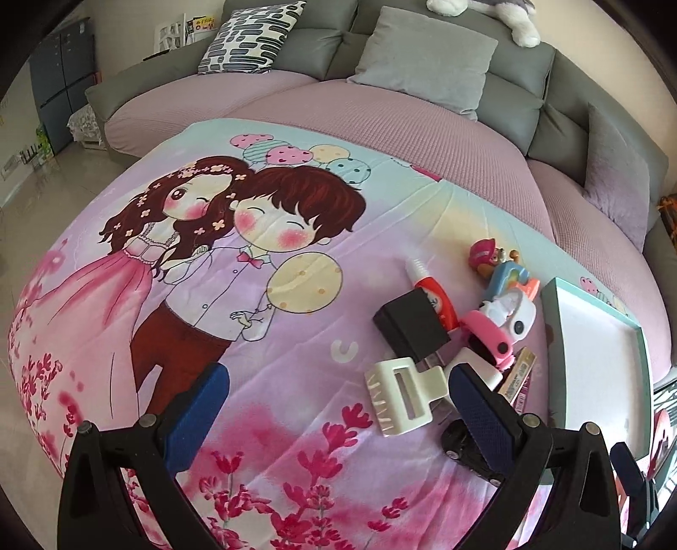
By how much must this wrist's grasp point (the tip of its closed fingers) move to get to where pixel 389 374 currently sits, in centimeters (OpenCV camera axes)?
(3.4, 1.9, 3.1)

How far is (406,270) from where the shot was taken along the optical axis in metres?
0.236

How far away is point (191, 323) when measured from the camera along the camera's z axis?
19.0cm

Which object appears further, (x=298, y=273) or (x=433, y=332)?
(x=298, y=273)

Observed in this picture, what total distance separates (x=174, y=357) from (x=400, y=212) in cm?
27.0

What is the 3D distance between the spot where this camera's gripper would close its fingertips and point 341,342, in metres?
0.070

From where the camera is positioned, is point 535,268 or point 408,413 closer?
point 408,413

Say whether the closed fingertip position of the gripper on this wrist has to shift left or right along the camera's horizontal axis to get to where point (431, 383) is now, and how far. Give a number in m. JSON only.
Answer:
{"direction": "right", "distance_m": 0.067}

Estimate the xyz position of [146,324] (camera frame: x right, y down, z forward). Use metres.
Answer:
(-0.166, 0.028, 0.181)

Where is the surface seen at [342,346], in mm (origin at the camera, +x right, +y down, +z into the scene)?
(4, 42, 198)

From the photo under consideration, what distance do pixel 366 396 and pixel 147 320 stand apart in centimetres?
19.4

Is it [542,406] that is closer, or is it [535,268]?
[542,406]

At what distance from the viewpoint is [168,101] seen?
53.3 centimetres

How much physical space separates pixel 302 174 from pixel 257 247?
4.82 inches

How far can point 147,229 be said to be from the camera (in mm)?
233

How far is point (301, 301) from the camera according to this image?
0.215 meters

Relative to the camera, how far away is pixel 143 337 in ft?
0.570

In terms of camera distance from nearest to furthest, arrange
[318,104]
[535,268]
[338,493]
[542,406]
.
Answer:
[338,493]
[542,406]
[535,268]
[318,104]

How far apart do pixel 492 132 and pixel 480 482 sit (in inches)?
33.53

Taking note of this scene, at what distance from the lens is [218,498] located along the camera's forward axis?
0.122 meters

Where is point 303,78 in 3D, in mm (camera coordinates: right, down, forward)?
(-123, -768, 699)

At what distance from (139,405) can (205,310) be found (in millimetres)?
101

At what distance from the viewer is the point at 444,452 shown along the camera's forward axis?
0.520 ft

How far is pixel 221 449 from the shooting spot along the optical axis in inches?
5.65

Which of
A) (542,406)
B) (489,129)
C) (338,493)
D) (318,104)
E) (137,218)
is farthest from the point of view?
(489,129)

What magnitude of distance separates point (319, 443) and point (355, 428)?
0.027 meters

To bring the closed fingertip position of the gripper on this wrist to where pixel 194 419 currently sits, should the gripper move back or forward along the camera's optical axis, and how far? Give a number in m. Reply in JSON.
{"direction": "back", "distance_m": 0.058}
